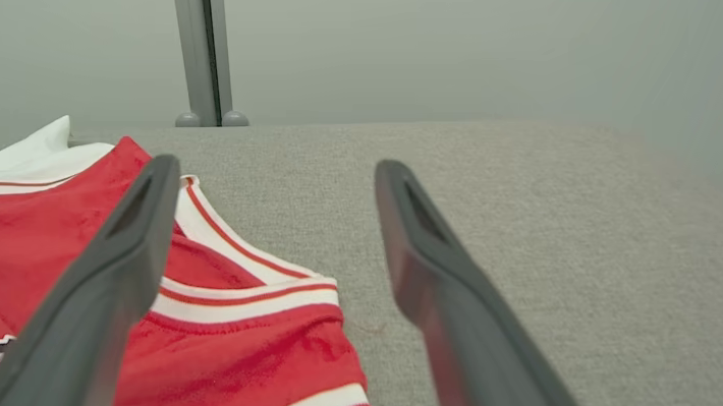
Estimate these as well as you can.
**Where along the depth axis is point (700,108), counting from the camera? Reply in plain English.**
77.2 centimetres or so.

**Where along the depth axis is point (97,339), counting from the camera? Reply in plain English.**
6.5 centimetres or so.

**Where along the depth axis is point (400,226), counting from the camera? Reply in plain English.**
9.4 centimetres or so.

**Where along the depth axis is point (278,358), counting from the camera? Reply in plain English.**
21.4 centimetres or so.

